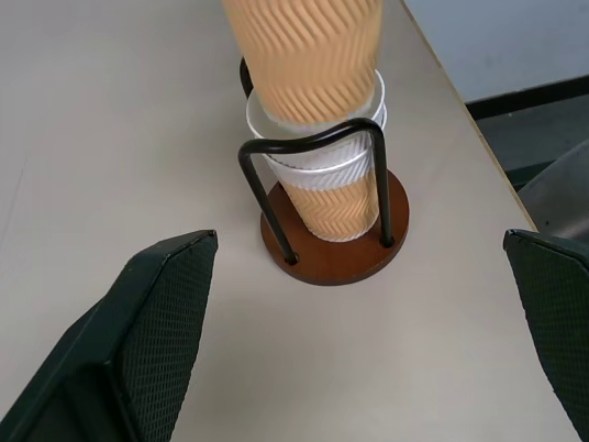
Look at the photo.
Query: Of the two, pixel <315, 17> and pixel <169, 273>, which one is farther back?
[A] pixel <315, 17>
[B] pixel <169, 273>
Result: A
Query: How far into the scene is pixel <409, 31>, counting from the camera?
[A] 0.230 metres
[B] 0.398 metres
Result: B
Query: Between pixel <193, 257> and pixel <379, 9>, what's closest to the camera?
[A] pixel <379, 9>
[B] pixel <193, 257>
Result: B
